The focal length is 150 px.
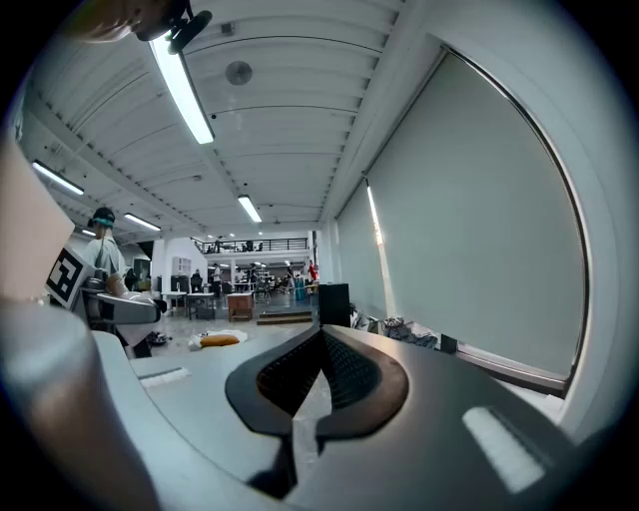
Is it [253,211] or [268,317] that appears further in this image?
[268,317]

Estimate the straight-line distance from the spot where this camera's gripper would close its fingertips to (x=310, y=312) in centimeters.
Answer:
410.1

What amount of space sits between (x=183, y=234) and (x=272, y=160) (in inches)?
157.63

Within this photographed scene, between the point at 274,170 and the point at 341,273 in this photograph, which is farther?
the point at 341,273

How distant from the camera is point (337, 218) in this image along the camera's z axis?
136.75 inches

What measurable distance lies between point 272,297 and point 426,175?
5298mm

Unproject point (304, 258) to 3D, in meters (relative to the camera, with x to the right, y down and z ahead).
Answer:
(-0.578, 0.234, 5.105)

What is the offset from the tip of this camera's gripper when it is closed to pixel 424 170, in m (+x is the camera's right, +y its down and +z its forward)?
(0.821, -0.697, 0.853)

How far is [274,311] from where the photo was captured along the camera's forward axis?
4.019 m

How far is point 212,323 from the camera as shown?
3247mm

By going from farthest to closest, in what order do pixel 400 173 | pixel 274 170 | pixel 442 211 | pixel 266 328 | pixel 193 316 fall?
pixel 193 316 → pixel 266 328 → pixel 274 170 → pixel 400 173 → pixel 442 211

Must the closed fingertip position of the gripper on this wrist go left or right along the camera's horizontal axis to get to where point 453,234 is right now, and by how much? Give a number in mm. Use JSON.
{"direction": "right", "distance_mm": 883}

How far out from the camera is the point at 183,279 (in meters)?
3.943

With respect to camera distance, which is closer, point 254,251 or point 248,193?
point 248,193

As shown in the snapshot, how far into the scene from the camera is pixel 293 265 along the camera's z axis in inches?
207.40

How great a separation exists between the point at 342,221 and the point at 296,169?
4.635 ft

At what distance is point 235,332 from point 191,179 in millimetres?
2708

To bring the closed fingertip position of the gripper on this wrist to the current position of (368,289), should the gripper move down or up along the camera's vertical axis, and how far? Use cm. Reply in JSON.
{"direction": "down", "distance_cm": 50.8}

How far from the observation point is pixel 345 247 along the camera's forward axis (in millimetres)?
3015

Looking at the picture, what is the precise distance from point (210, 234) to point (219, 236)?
11.58 inches

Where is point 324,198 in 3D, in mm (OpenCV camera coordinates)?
(89, -1203, 3239)

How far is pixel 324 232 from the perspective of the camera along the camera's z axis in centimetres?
399.9

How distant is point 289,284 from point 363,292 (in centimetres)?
358.3

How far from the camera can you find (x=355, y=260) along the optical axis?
8.404 feet

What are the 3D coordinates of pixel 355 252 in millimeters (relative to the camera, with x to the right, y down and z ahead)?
(598, -3, 2538)

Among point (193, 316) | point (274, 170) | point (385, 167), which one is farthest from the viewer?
point (193, 316)

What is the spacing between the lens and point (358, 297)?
2.500 meters
